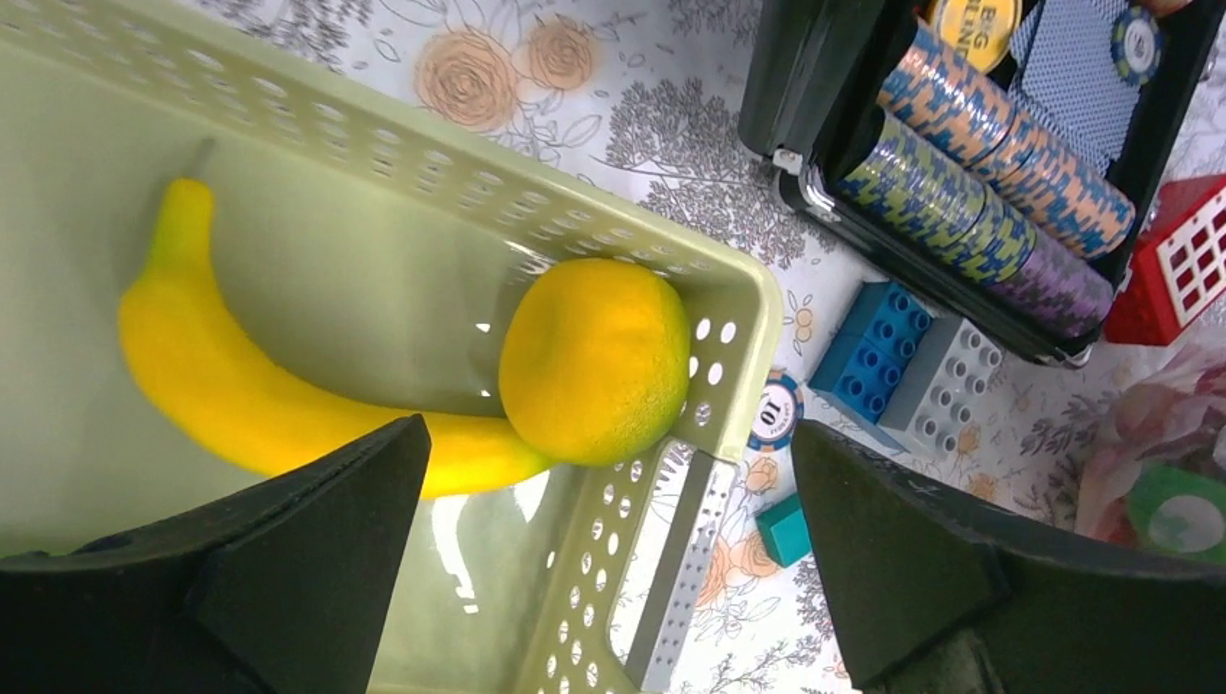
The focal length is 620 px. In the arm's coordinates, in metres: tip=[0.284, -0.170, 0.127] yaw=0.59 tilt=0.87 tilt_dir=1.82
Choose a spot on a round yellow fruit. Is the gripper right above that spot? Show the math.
Round yellow fruit: at (593, 367)
Going straight down, the gripper lands at: (552, 404)
Gap right in the picture ≈ 0.012 m
Gap up in the picture ≈ 0.011 m
Picture right, in the arm's axes = (cos(yaw), sin(yaw)) = (cos(0.59), sin(0.59)) = (0.831, 0.556)
Picture up, in the arm's axes = (-sin(yaw), cos(yaw)) = (-0.556, 0.831)
Move = gap right × picture right + gap up × picture up = 0.012 × (0.831, 0.556) + 0.011 × (-0.556, 0.831) = (0.004, 0.016) m
Goal = tip + move = (0.284, -0.170) + (0.004, 0.016) = (0.288, -0.154) m
Length of the move = √(0.004² + 0.016²) = 0.016 m
Lined up (within 0.02 m)? 0.016 < 0.02, so yes
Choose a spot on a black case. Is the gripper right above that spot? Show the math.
Black case: at (832, 44)
Going straight down, the gripper lands at: (552, 404)
Gap right in the picture ≈ 0.063 m
Gap up in the picture ≈ 0.100 m
Picture right, in the arm's axes = (cos(yaw), sin(yaw)) = (cos(0.59), sin(0.59)) = (0.831, 0.556)
Picture up, in the arm's axes = (-sin(yaw), cos(yaw)) = (-0.556, 0.831)
Move = gap right × picture right + gap up × picture up = 0.063 × (0.831, 0.556) + 0.100 × (-0.556, 0.831) = (-0.003, 0.118) m
Goal = tip + move = (0.284, -0.170) + (-0.003, 0.118) = (0.281, -0.052) m
Length of the move = √((-0.003)² + 0.118²) = 0.118 m
Lined up (within 0.02 m)? 0.118 ≥ 0.02, so no
